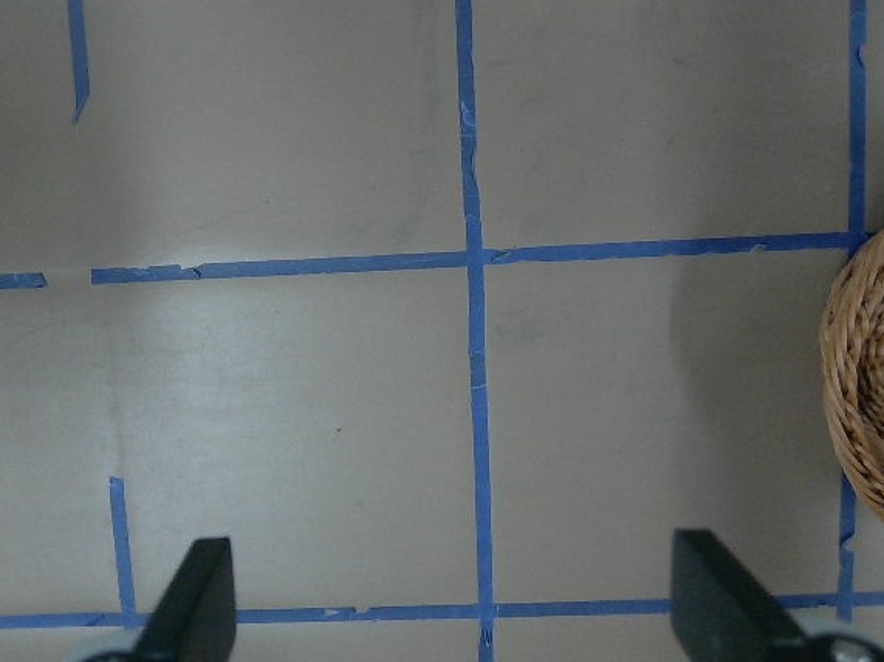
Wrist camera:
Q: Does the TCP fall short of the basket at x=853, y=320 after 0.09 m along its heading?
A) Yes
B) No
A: A) Yes
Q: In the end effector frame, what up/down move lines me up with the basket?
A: up 0.018 m
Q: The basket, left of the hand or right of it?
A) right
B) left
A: A) right
